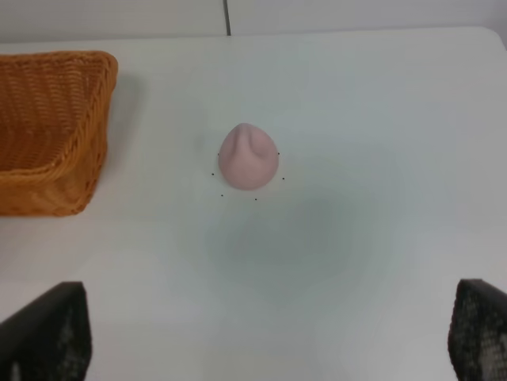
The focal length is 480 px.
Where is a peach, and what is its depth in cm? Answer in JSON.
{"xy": [247, 156], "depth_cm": 47.6}
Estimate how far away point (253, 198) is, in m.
0.488
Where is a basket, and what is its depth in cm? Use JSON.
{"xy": [51, 131], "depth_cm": 56.9}
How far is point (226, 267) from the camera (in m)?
0.436
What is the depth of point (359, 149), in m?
0.529
